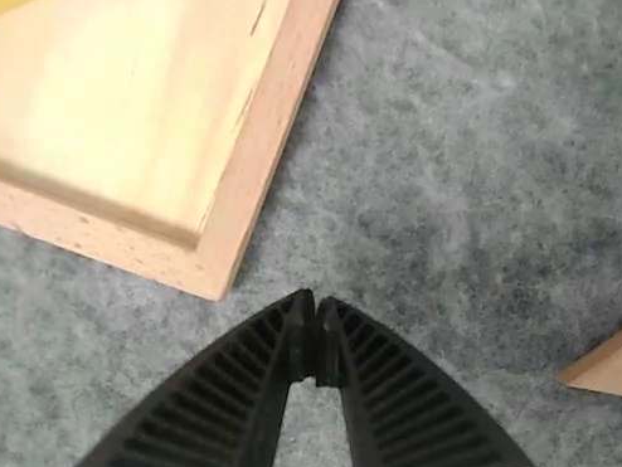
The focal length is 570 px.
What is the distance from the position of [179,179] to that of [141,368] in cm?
4.8

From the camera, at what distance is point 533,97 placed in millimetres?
139

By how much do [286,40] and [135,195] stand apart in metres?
0.052

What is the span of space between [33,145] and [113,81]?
2.5 centimetres

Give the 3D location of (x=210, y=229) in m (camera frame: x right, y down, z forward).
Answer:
(-0.023, -0.001, 0.133)

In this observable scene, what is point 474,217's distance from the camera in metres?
0.142

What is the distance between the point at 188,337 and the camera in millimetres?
145

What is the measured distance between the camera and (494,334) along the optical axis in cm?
14.4

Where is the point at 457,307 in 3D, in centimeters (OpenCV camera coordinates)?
(3.7, 1.9, 14.3)

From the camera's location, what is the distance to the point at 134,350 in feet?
0.477

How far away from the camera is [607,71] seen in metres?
0.138

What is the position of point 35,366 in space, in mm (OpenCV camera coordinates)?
(-67, 33, 146)

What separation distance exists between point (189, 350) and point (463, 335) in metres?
0.069

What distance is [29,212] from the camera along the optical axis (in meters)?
0.132

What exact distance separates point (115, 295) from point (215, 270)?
2.9 cm

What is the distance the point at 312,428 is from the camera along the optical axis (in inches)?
5.78

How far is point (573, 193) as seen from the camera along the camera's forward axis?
141 millimetres

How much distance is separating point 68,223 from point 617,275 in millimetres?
133
